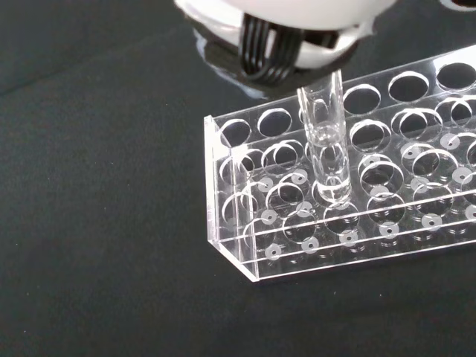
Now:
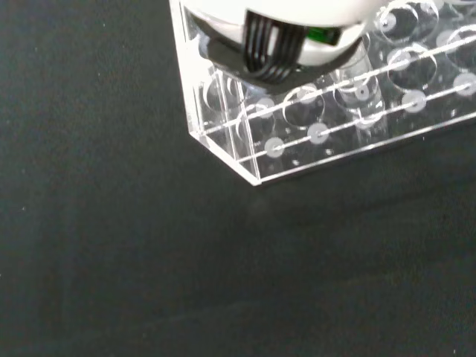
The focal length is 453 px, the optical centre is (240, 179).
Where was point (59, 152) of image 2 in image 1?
[61, 281]
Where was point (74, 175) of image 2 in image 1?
[74, 303]
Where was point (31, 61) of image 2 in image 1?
[43, 192]
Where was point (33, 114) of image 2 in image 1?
[41, 241]
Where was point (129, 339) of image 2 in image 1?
out of view
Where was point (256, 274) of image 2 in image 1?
out of view
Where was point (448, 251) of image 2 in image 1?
out of view
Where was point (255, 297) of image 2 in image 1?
out of view
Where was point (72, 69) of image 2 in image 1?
[80, 203]
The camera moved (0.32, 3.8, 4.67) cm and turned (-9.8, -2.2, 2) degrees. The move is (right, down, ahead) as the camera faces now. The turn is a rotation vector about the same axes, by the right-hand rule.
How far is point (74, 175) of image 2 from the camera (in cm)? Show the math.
Match in image 1: (74, 303)
Lens distortion: small
Corrected for the turn = (74, 303) rotated by (9.8, 2.2, -2) degrees = (101, 227)
Parallax in y = 227 - 175 = 52 px
Pixels from centre = 227 - 179 = 48 px
Depth = (focal length · move down - pixels from centre · move ahead) / parallax = (453 · 3.8 - 48 · 4.67) / 52 = (1721.4 - 224.16) / 52 = 1497.24 / 52 = 28.8 cm
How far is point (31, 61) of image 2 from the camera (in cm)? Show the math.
Match in image 1: (43, 192)
Lens distortion: small
Corrected for the turn = (43, 192) rotated by (9.8, 2.2, -2) degrees = (61, 121)
Parallax in y = 121 - 61 = 60 px
Pixels from centre = 121 - 179 = -58 px
Depth = (focal length · move down - pixels from centre · move ahead) / parallax = (453 · 3.8 - (-58) · 4.67) / 60 = (1721.4 - (-270.86)) / 60 = 1992.26 / 60 = 33.2 cm
